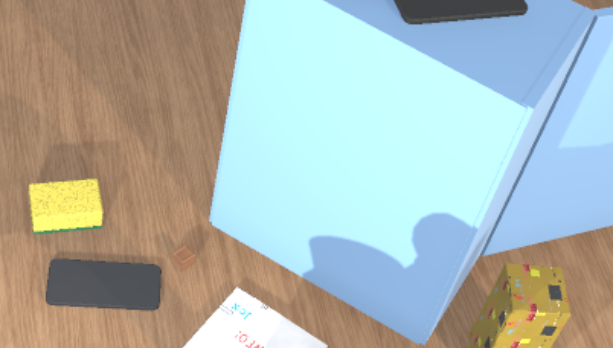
How far off is point (514, 84) from the box at (519, 324)? Round it. 0.4m
What depth would a depth sensor at the camera report for the box at (519, 324)? Round it. Looks like 1.4m.
how about point (69, 34), is it farther than 1.2m from the camera
(Y/N) Y
